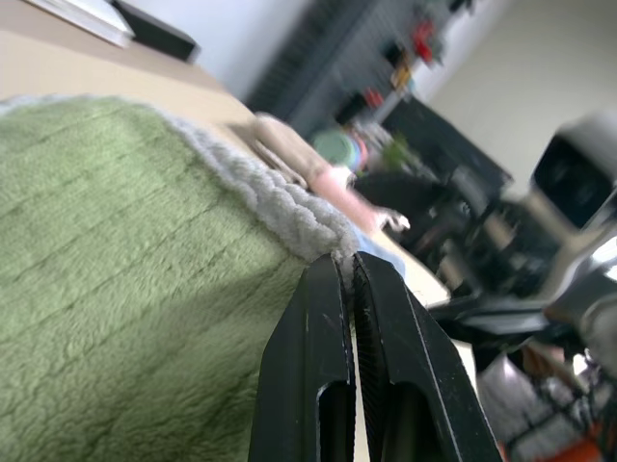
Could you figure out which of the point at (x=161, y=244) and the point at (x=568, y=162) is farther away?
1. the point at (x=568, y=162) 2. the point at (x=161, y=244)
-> 1
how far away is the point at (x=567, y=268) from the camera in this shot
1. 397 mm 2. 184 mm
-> 2
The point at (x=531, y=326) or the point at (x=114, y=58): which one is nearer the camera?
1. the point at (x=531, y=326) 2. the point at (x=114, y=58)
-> 1
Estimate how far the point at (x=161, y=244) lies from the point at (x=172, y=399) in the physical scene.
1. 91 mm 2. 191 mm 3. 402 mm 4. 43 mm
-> 4
